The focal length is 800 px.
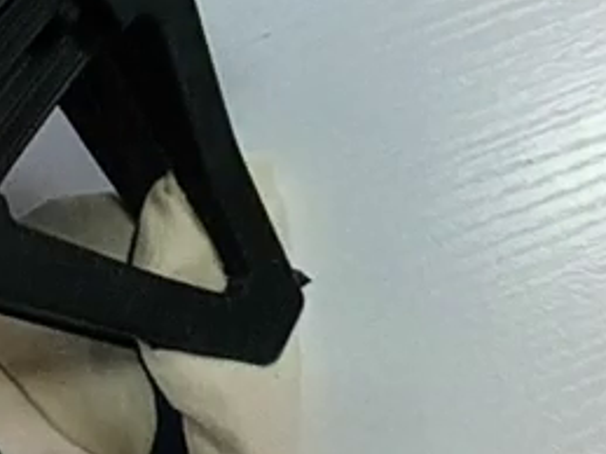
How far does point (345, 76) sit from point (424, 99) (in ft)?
0.056

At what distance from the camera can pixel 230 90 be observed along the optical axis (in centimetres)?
16.6

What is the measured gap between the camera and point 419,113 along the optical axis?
15.8cm

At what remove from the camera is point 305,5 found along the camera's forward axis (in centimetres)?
16.6

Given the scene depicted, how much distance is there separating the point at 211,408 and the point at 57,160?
0.228 ft

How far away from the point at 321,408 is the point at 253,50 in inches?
2.97

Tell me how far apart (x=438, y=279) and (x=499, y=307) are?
0.043 ft

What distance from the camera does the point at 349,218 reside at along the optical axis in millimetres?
158

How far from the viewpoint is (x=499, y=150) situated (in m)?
0.155

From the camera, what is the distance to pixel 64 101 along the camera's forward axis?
13.9 centimetres

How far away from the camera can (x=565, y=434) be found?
0.146 meters

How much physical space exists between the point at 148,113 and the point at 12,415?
0.223 feet

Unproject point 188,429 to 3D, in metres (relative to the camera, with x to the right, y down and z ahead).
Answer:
(-0.021, 0.037, 0.141)

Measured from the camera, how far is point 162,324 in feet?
0.385

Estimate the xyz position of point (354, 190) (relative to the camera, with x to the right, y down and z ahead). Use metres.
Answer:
(0.010, -0.007, 0.159)

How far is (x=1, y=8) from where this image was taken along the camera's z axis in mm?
87

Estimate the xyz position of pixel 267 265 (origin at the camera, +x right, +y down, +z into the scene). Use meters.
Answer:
(-0.006, 0.007, 0.136)

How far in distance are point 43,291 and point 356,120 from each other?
0.082m
